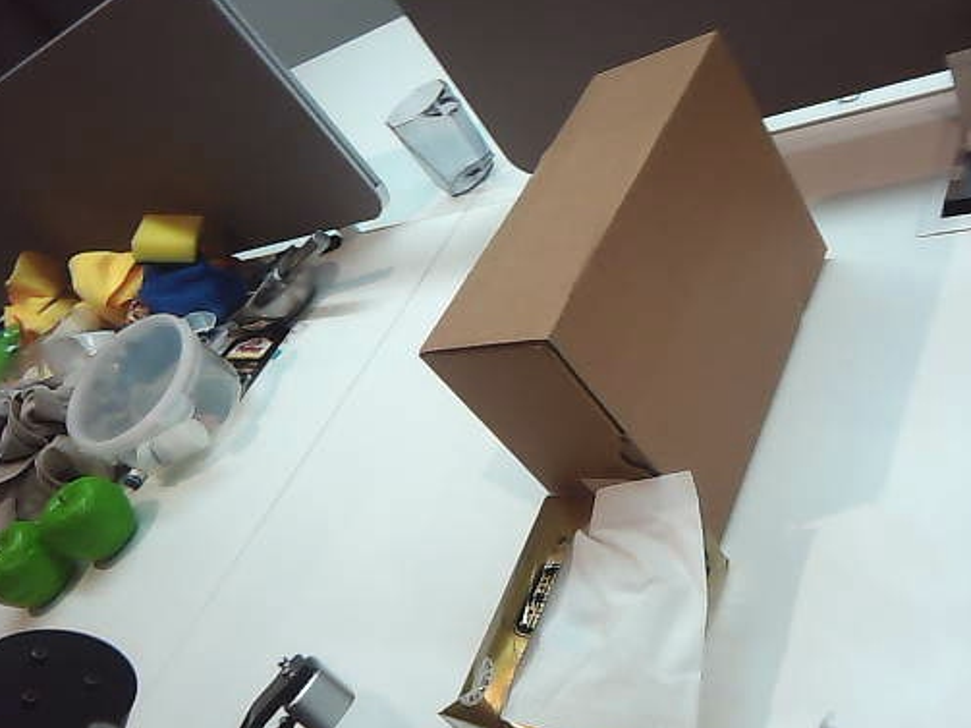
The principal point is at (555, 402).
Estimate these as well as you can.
in camera coordinates (x right, y down, z forward), what is the position of the sponge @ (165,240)? use centimeters.
Answer: (-48.9, -20.3, 110.5)
